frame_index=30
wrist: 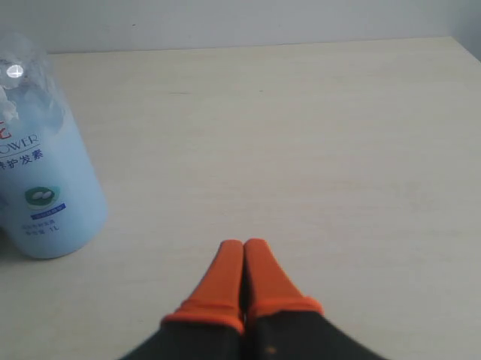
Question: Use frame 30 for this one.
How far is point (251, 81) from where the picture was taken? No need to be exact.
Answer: 56 cm

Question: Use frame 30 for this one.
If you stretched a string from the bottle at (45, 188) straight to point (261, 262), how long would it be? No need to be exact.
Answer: 24 cm

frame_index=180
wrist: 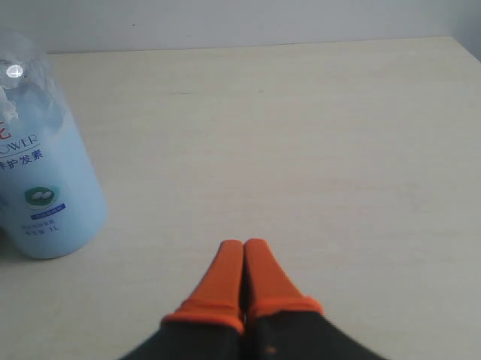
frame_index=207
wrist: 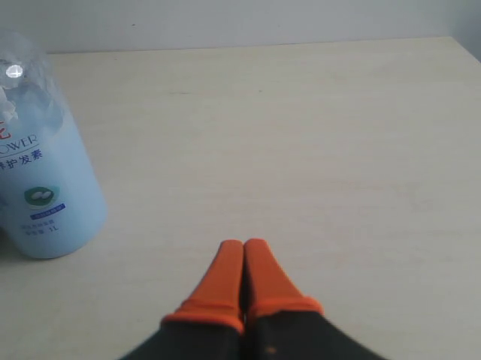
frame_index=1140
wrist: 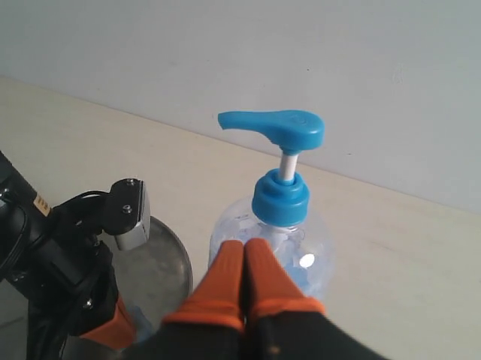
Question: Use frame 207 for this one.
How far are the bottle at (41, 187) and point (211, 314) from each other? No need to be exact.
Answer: 25 cm

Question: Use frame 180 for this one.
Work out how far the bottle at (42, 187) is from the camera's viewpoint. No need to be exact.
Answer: 28 cm

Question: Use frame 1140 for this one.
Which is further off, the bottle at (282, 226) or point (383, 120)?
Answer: Point (383, 120)

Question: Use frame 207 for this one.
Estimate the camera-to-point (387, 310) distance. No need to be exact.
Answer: 30 cm

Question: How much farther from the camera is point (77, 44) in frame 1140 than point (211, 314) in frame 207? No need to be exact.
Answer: 64 cm

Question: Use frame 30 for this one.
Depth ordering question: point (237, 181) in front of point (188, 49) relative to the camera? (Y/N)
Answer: Y

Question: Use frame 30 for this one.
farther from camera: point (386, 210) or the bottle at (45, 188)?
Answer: Point (386, 210)

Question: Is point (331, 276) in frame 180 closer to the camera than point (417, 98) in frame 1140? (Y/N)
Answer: Y

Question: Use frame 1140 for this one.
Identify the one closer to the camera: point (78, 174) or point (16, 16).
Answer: Point (78, 174)

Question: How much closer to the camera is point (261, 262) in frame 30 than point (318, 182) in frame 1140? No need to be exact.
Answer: 51 cm

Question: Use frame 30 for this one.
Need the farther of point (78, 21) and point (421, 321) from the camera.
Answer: Point (78, 21)

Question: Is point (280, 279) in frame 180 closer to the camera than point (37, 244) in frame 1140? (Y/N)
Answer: Y

